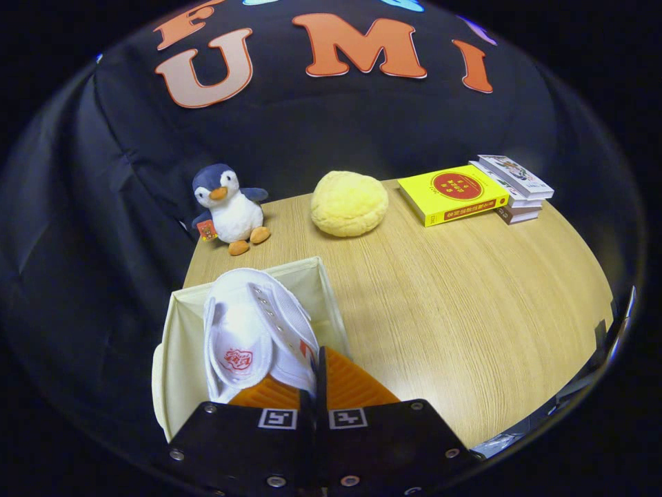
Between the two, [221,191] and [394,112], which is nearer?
[221,191]

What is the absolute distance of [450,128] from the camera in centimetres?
54.8

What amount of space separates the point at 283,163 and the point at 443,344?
66.6 centimetres

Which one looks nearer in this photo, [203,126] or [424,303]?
[424,303]

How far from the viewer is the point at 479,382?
229 millimetres

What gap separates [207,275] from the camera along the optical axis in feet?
1.553

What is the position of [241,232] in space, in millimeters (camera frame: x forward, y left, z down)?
(473, 197, -41)

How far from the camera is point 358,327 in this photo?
1.093 ft

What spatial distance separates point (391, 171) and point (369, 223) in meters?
0.348

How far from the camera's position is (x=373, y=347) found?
0.305 metres

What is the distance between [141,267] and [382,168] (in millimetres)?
950

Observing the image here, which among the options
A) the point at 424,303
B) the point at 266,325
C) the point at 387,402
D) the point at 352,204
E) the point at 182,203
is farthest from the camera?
the point at 182,203

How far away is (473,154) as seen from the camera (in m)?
0.611

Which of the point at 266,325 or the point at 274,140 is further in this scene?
the point at 274,140

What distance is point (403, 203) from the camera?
21.06 inches

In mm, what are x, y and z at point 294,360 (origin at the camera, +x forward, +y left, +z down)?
(106, 19, 69)

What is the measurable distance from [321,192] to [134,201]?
695 millimetres

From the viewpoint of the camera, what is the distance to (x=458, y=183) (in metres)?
0.494

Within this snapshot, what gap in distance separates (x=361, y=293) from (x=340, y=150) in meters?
0.485

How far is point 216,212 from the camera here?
1.438 feet

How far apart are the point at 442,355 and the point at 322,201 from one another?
14.83 inches

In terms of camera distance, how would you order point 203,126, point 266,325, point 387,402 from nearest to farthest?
point 387,402, point 266,325, point 203,126

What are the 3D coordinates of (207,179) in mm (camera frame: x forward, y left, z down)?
(381, 241, -161)
